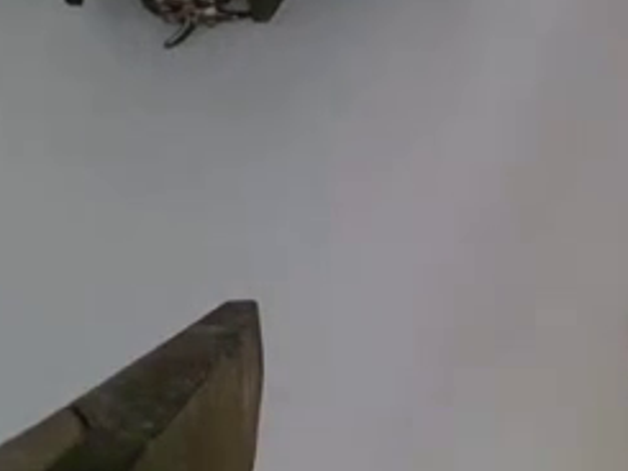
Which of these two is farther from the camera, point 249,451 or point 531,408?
point 531,408

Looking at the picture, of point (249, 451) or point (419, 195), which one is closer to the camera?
point (249, 451)

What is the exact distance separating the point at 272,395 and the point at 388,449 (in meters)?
0.033

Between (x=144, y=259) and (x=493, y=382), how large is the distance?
3.82 inches

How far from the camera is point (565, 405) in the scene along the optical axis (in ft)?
0.736

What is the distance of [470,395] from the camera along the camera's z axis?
8.71 inches

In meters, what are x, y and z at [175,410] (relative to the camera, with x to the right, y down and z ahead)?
(-0.012, 0.015, 0.075)

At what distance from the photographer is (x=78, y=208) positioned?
21.3 centimetres

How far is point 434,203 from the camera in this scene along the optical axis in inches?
8.85

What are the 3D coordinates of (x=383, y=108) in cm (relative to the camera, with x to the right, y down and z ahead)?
(1.9, -3.5, 22.5)

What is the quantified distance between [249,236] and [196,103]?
0.038 metres

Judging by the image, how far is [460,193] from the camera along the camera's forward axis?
226mm

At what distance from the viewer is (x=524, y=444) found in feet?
0.728

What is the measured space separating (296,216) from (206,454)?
0.141 meters

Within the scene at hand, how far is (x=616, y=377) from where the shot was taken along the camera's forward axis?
0.744ft

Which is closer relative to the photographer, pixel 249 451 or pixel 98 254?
pixel 249 451

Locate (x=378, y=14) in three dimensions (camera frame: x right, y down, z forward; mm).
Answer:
(18, -61, 227)

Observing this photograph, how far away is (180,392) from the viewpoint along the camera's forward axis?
7.8 centimetres

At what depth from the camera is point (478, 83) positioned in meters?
0.229

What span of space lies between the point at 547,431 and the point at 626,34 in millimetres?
116

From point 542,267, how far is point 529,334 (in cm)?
1.9
